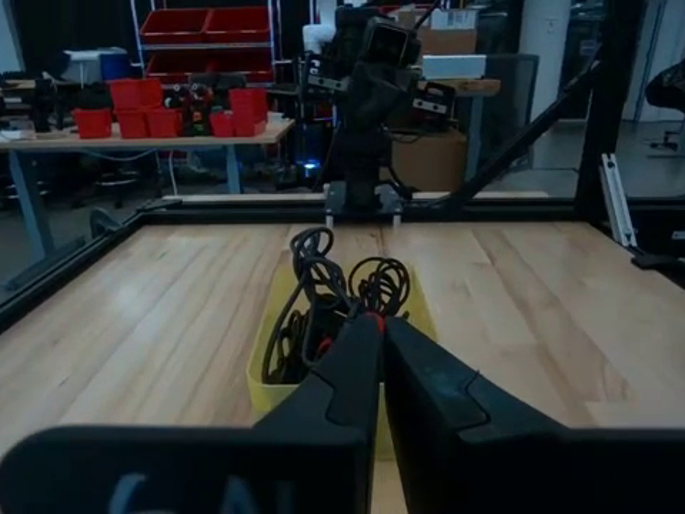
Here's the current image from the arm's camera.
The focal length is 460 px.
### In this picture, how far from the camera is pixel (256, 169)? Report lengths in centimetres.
That's 355 cm.

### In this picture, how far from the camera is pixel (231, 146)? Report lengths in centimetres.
That's 233 cm.

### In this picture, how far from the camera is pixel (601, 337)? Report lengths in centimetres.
That's 42 cm.

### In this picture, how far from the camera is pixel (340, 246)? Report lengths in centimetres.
That's 67 cm.

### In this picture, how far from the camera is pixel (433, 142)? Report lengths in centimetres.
That's 233 cm.

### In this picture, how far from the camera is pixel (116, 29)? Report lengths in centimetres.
That's 431 cm.

